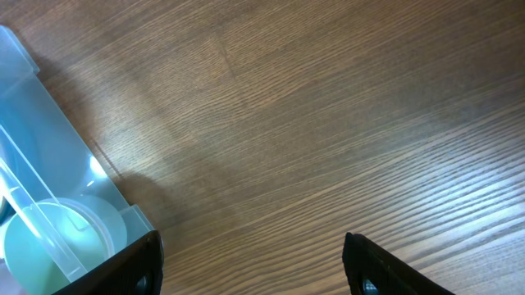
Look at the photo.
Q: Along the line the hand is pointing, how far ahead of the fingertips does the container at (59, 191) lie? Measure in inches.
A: Roughly 6.8 inches ahead of the tips.
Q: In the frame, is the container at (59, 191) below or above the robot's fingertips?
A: The container at (59, 191) appears above the robot's fingertips in the frame.
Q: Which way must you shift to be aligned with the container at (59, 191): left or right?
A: Hmm, left.
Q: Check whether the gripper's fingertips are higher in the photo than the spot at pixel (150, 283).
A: Yes.
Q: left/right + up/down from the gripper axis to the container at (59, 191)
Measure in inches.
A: Go 8.8 inches to the left and 3.8 inches down.
